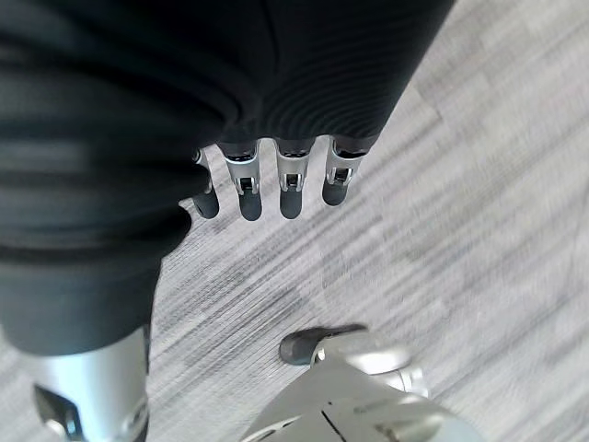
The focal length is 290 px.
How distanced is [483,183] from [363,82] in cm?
58.8

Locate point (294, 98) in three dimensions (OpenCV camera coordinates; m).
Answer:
(0.004, -0.038, 0.081)

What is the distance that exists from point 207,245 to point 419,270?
1.313ft

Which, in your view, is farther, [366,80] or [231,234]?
[231,234]

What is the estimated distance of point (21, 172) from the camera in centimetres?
4.6

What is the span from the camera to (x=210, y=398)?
559 mm

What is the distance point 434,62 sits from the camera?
1.758 ft

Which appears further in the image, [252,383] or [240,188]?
[252,383]

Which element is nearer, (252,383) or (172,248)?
(172,248)

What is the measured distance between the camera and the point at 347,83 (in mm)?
77

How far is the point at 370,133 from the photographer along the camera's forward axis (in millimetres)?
105

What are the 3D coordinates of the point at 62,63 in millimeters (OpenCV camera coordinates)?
(-32, -25, 42)

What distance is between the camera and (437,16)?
62 mm

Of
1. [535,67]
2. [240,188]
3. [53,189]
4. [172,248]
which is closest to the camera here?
[53,189]

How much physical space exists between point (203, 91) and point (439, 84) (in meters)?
0.620

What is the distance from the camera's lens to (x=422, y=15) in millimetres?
60

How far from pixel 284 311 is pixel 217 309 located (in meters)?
0.128

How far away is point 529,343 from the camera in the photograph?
1.803 ft

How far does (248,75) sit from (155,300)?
0.564 metres

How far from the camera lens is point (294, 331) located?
549 millimetres

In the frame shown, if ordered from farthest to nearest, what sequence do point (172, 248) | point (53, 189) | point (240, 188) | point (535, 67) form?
point (535, 67), point (240, 188), point (172, 248), point (53, 189)

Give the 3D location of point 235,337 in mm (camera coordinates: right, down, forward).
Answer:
(-86, 195, 555)

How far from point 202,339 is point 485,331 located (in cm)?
53.5
